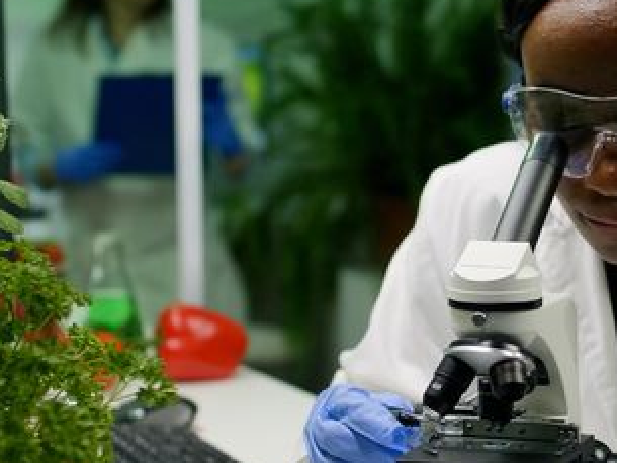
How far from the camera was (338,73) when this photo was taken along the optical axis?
13.2 ft

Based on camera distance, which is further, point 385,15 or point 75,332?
point 385,15

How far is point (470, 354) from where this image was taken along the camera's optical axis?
998 mm

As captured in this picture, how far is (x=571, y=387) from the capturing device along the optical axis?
3.55 ft

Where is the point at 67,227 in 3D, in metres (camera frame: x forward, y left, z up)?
(4.09, 0.65, 0.01)

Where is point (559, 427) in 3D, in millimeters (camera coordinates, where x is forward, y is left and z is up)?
(1056, -180, -141)

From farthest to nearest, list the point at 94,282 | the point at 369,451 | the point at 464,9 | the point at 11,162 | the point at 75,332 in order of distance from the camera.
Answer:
the point at 464,9
the point at 94,282
the point at 11,162
the point at 369,451
the point at 75,332

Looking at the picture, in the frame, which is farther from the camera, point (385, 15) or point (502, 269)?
point (385, 15)

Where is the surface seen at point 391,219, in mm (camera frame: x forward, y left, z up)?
(4008, -224, 33)

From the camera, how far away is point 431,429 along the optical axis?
105 cm

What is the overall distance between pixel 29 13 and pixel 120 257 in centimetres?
211

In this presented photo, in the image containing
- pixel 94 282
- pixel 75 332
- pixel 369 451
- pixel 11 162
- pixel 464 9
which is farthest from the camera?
pixel 464 9

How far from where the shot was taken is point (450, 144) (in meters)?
3.85

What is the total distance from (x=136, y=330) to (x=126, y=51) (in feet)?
6.45

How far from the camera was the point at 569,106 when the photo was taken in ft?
4.08

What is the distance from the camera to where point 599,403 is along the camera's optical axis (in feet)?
4.80

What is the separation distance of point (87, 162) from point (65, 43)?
0.39 metres

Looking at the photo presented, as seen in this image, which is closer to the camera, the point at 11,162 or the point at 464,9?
the point at 11,162

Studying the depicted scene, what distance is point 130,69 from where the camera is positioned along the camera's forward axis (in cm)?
415

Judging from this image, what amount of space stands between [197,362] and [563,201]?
963 mm

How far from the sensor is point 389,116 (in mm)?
3867

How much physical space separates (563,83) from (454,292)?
311 millimetres

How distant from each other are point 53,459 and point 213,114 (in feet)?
10.6
